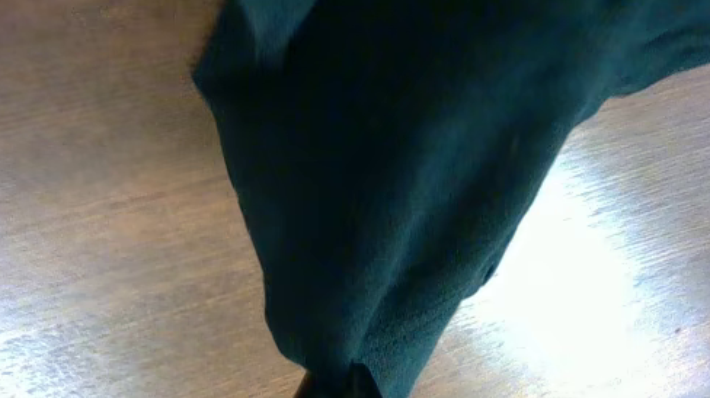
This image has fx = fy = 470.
Looking at this photo, what's the depth of pixel column 543, row 211? -> It's 22.0 centimeters away.
Kindly provide the distance between pixel column 95, row 3 and pixel column 543, row 211. -> Straight line: 19.3 centimeters.
Would you say pixel column 124, row 269 sits under 10 centimeters away from the camera? (Y/N) -> N
Work out how far pixel column 106, row 366 is from the camera's viewpoint. -> Around 18.3 centimeters.
